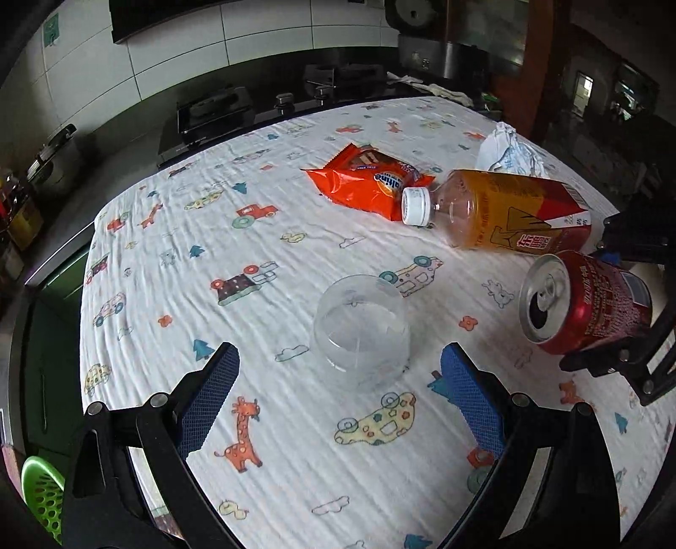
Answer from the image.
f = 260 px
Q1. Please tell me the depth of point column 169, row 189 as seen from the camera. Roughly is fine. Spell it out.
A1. Thirty centimetres

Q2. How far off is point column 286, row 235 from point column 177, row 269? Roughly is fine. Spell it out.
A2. Eleven centimetres

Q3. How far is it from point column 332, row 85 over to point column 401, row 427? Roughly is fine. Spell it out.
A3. Seventy-eight centimetres

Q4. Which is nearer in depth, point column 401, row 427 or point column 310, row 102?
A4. Point column 401, row 427

